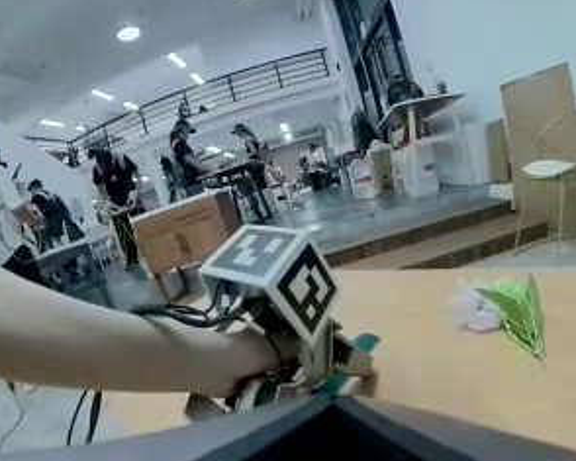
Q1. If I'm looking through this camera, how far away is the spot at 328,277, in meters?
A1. 0.237 meters.

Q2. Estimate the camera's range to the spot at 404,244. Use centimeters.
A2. 177.3 centimeters.

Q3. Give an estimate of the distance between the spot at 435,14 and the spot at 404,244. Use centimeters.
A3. 216.6 centimeters.

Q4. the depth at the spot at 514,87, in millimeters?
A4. 1521 millimeters.

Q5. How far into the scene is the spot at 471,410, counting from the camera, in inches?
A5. 7.7 inches.

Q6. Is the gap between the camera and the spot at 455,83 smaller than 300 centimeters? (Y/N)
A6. Y.

